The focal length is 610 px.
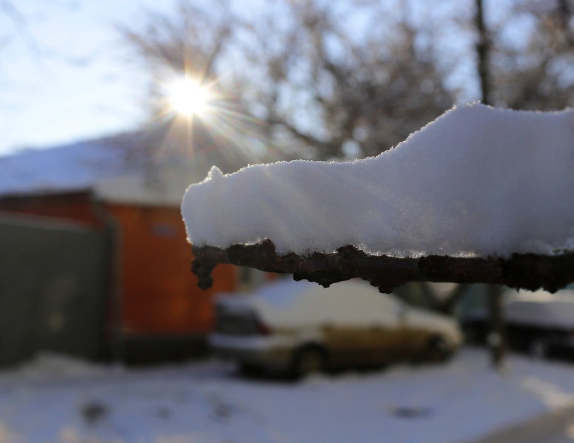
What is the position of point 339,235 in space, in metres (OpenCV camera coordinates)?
(0.11, 0.03, 1.20)

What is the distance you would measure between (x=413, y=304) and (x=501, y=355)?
6.22m

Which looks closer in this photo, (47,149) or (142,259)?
(142,259)

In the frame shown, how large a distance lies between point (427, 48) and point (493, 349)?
5.50 metres

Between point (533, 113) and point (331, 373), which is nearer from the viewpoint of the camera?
point (533, 113)

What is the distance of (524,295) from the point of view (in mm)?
17547

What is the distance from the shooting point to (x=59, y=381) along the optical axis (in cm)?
897

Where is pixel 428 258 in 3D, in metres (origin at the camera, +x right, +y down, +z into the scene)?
(0.28, 0.07, 1.17)

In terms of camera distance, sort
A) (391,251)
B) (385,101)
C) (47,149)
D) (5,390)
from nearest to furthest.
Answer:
1. (391,251)
2. (5,390)
3. (385,101)
4. (47,149)

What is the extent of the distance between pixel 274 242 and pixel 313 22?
10.4 metres

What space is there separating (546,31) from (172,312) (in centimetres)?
825

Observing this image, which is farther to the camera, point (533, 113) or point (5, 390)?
point (5, 390)

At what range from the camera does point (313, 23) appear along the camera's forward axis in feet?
36.2

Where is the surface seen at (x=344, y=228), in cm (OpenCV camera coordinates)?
(11, 1, 120)

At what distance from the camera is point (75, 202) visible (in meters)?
11.7

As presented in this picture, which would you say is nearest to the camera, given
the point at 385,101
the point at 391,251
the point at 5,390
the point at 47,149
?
the point at 391,251

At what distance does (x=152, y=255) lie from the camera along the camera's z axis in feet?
37.7

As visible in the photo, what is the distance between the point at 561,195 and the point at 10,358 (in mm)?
9586

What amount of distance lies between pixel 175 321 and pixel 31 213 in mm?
3891

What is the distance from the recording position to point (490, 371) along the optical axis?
10311 millimetres

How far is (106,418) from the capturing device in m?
6.29

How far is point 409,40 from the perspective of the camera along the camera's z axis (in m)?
11.1

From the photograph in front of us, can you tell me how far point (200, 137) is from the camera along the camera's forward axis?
29.9 ft
